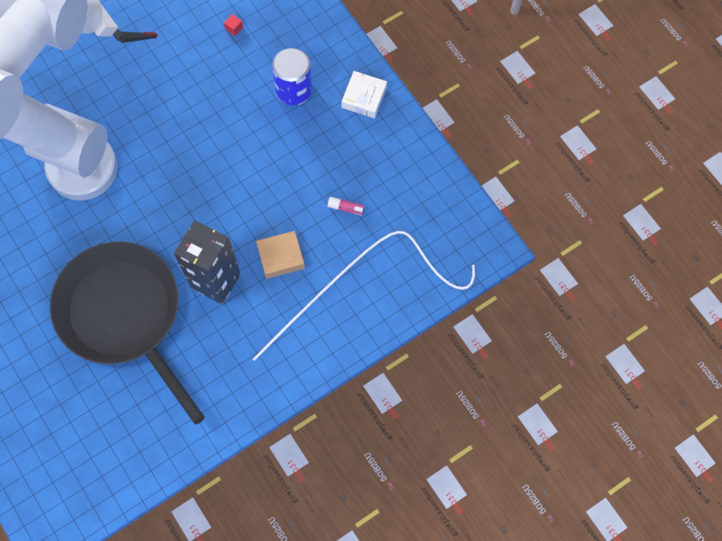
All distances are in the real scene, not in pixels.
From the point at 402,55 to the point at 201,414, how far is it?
1.645 m

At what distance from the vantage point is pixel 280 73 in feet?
6.383

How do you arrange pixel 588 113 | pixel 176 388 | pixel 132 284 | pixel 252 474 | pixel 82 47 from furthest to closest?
pixel 588 113 → pixel 252 474 → pixel 82 47 → pixel 132 284 → pixel 176 388

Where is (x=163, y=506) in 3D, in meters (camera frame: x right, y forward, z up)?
(-0.524, 2.639, -0.625)

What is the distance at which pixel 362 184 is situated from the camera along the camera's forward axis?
1.994m

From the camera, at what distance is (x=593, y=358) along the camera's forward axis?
2782 millimetres

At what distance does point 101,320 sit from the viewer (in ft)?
6.215

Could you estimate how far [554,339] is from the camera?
2797 millimetres

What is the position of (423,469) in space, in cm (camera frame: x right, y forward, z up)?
(16.8, 267.9, -53.6)

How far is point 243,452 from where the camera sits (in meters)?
2.686

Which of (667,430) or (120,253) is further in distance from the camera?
(667,430)

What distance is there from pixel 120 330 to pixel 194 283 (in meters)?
0.173

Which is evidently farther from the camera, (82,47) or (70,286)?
(82,47)

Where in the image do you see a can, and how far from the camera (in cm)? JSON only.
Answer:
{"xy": [292, 76], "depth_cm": 194.4}

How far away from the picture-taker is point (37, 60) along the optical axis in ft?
6.789

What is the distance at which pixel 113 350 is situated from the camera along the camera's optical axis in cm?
187.6

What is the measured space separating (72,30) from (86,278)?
473mm

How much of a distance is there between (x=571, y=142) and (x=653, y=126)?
258 millimetres
